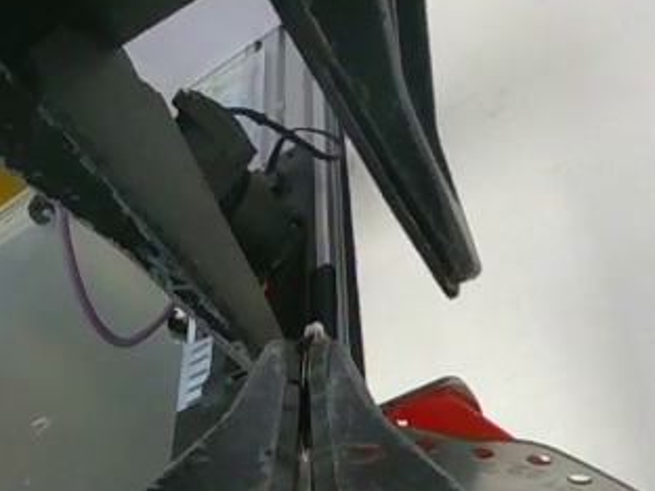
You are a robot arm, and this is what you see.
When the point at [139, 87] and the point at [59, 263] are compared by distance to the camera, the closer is the point at [139, 87].
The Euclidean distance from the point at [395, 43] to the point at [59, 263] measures 77.1 cm.
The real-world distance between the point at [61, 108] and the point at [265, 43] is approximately 74.4 cm.
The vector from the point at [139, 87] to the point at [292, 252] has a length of 44.2 cm.
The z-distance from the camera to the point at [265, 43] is 86.9 cm.
